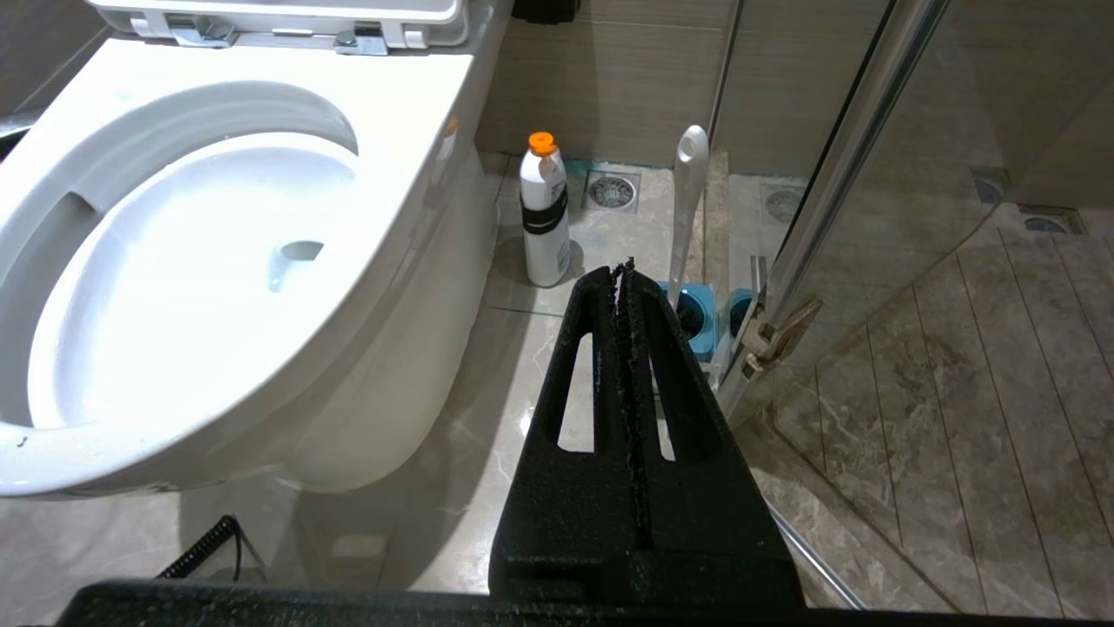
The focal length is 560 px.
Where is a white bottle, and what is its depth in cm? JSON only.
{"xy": [543, 198], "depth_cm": 76.1}
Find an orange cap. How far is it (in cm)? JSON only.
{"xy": [543, 146], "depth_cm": 70.5}
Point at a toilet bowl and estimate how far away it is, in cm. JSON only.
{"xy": [249, 216], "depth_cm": 65.0}
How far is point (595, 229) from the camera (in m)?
0.99
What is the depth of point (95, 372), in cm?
48.3
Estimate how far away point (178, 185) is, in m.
0.60
